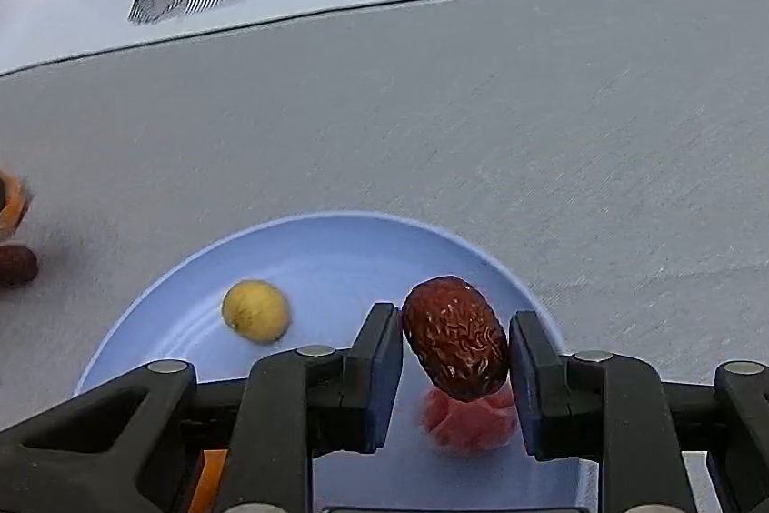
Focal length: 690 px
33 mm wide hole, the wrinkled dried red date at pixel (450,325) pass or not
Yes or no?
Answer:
yes
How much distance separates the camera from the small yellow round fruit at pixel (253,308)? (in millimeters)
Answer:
257 mm
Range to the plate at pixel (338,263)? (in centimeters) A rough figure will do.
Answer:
28 cm
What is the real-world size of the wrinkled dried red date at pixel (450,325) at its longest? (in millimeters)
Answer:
28 mm
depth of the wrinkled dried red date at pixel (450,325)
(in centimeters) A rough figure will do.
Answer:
14 cm
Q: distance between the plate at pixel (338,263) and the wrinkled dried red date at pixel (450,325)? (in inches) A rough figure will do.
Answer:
6 in
